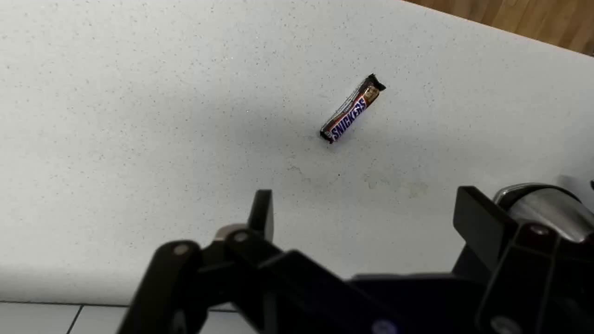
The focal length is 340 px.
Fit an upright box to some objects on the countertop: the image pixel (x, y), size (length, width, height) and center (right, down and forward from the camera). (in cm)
- snickers candy bar: [368, 90], [12.1, 3.0, 2.5], [8.3, -9.2, 53.6] cm

